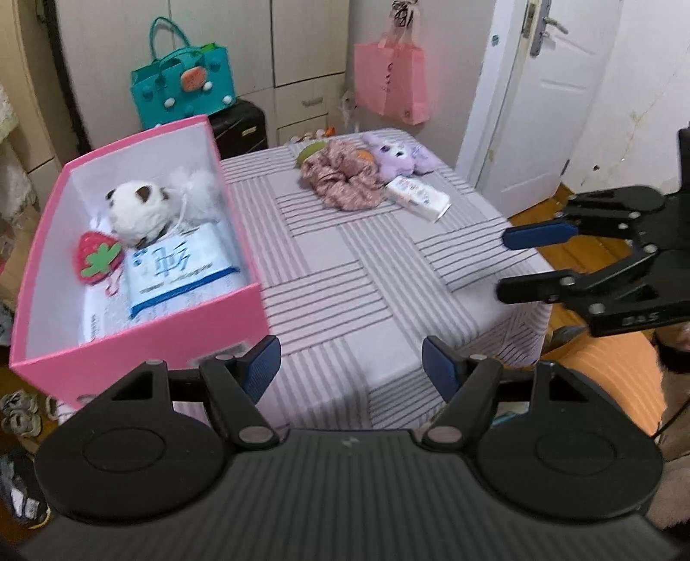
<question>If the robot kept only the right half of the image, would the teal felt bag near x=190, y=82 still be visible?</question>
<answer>no</answer>
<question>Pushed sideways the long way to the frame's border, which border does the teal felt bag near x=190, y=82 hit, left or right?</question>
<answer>right</answer>
